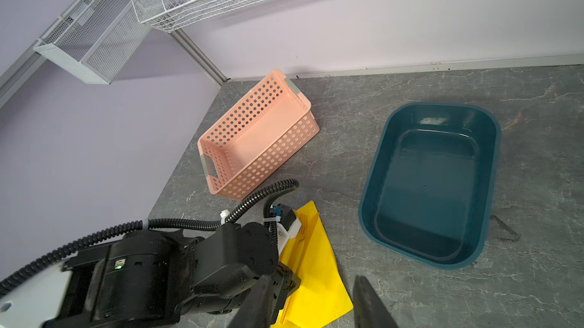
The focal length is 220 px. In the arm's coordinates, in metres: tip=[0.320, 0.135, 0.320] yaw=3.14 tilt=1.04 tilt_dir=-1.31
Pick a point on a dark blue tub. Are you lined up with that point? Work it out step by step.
Dark blue tub: pixel (427, 198)
Where the gripper would land, going straight down: (390, 293)
Gap right in the image ≈ 0.086 m
Gap up in the image ≈ 0.133 m
Image right, in the arm's axes = (cos(yaw), sin(yaw)) = (cos(3.14), sin(3.14)) = (-1.000, 0.002)
Image up, in the arm's axes = (-sin(yaw), cos(yaw)) = (-0.002, -1.000)
Move = gap right × image right + gap up × image up = 0.086 × (-1.000, 0.002) + 0.133 × (-0.002, -1.000) = (-0.086, -0.133) m
Target = tip + move = (0.320, 0.135) + (-0.086, -0.133) = (0.234, 0.002) m
Distance to move = √((-0.086)² + (-0.133)²) = 0.158 m
Lined up (within 0.02 m)? 0.158 ≥ 0.02, so no
